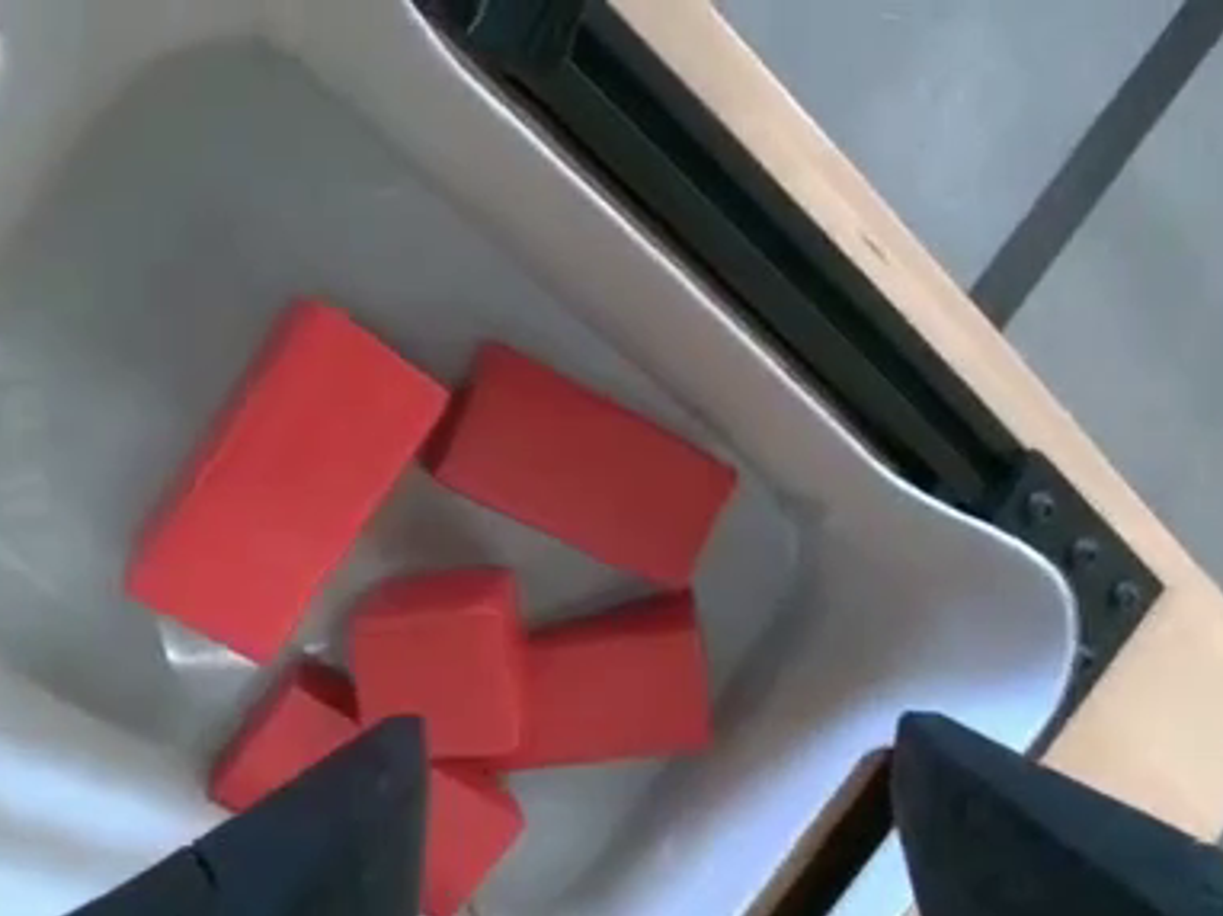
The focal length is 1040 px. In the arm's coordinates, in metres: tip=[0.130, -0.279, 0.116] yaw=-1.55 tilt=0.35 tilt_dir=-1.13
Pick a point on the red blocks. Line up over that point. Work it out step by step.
Red blocks: pixel (443, 626)
Where the gripper would land: (435, 538)
Gap right in the picture ≈ -0.003 m
Gap up in the picture ≈ -0.013 m
Picture right, in the arm's axes = (cos(yaw), sin(yaw)) = (cos(-1.55), sin(-1.55)) = (0.021, -1.000)
Picture up, in the arm's axes = (-sin(yaw), cos(yaw)) = (1.000, 0.021)
Move = gap right × picture right + gap up × picture up = -0.003 × (0.021, -1.000) + (-0.013) × (1.000, 0.021) = (-0.013, 0.003) m
New position = tip + move = (0.130, -0.279) + (-0.013, 0.003) = (0.117, -0.276) m
Length of the move = √((-0.013)² + 0.003²) = 0.013 m
Already lined up (within 0.02 m)? 0.013 < 0.02, so yes
